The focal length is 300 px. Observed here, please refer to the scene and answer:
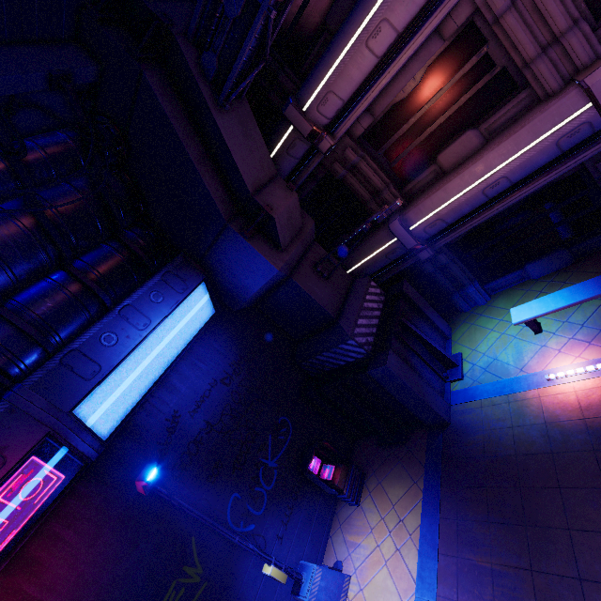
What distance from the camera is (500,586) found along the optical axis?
218 inches

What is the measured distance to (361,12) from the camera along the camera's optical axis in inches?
268

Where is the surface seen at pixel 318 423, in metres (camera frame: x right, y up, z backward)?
(0.65, -4.36, -10.61)

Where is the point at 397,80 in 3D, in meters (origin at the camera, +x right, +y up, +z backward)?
(2.64, 5.99, -8.17)

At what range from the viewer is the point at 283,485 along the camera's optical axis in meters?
8.93

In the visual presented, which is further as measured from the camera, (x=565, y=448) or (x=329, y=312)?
(x=329, y=312)

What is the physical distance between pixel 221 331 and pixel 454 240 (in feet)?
27.5

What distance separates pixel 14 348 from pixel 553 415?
11551 mm

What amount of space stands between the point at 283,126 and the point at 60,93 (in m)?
5.32

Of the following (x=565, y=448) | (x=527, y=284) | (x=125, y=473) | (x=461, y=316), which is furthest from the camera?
(x=461, y=316)

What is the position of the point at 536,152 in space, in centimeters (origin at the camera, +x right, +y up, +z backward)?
(563, 353, -717)

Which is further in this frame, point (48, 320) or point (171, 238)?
point (171, 238)

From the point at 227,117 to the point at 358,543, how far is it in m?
11.5

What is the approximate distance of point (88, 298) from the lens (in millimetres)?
7168

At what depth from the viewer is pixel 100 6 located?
5.66 m

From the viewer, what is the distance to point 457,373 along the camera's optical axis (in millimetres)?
9539

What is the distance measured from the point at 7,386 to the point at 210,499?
16.8 ft

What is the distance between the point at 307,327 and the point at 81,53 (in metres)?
8.24

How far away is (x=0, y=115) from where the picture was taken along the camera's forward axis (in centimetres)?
536

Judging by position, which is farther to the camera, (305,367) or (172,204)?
(305,367)

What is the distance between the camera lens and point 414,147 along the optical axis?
9164mm

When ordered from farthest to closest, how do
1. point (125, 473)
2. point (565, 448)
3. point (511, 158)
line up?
point (511, 158)
point (125, 473)
point (565, 448)

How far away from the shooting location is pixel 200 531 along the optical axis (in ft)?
23.8
